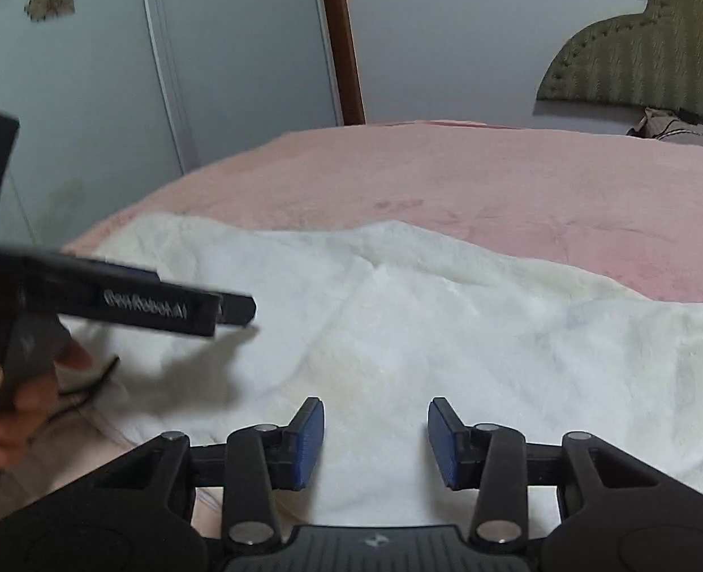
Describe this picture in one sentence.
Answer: A rumpled white cloth lies across a pink-covered bed, with a black gripper at the bottom and another hand-held one reaching in from the left.
What is the direct line distance between the point at (145, 317) and the point located at (97, 43), in cm?
Answer: ~103.9 cm.
How far is the point located at (97, 43) from me, looking through this camera, in cm?
Answer: ~79.6 cm.
The point at (510, 206) — depth, in cm?
Answer: ~42.8 cm.
the depth at the point at (259, 51), in cm?
Answer: ~129.5 cm.
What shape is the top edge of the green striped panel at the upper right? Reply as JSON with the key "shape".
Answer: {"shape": "curved"}
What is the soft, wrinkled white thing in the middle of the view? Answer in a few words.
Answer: a white piece of fabric
